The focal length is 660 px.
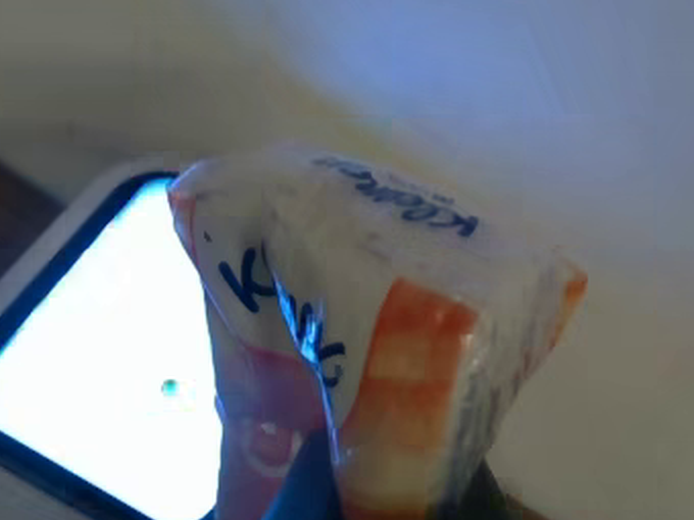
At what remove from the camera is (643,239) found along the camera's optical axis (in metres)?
0.200

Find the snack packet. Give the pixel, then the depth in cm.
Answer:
[382,317], 7.4 cm

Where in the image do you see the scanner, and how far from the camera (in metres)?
[74,376], 0.170 metres

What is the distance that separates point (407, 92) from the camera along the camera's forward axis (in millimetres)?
205

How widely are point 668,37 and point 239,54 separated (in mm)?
132

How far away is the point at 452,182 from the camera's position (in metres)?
0.215

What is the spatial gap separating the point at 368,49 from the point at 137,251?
0.091 m

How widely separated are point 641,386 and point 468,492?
0.598 feet

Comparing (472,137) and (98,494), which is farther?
(472,137)

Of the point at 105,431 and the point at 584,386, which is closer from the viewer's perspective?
the point at 105,431

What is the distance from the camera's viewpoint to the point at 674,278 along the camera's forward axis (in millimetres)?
202

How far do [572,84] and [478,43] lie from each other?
0.097 feet

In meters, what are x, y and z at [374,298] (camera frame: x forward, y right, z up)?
(0.076, 0.003, -0.004)

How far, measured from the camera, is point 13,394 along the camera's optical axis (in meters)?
0.164

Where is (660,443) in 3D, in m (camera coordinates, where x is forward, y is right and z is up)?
(0.240, 0.115, -0.068)

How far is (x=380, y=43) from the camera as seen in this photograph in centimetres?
20.0

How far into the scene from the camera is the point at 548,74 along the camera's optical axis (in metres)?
0.184

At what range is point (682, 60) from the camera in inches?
6.62

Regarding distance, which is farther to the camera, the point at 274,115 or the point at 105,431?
the point at 274,115
